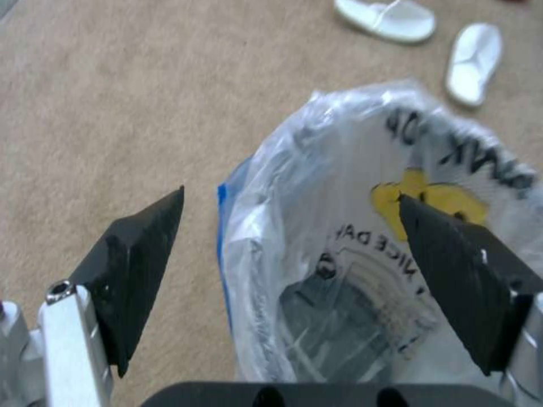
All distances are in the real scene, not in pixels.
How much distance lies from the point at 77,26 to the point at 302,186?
65.9cm

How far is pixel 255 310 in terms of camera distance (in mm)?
170

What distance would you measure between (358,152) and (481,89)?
0.507 m

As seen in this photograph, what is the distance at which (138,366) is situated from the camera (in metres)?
0.372

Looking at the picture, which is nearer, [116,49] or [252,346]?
[252,346]

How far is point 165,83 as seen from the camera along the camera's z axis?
55.4 cm

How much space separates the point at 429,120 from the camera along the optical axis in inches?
8.88

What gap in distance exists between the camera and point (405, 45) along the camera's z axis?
65.0 cm

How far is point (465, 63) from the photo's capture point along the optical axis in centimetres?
60.9

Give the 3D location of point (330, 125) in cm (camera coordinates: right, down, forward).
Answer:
(4.5, -4.9, 22.2)

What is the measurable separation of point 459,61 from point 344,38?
0.260m

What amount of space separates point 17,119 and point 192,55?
33.6cm

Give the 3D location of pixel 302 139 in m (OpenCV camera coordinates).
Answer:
(0.022, -0.039, 0.214)

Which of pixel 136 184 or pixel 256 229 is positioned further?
pixel 136 184

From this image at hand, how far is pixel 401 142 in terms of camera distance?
0.787 ft

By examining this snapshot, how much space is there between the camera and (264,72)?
58.5 centimetres

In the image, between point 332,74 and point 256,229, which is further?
point 332,74

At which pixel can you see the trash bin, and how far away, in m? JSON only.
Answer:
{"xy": [362, 237], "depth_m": 0.313}
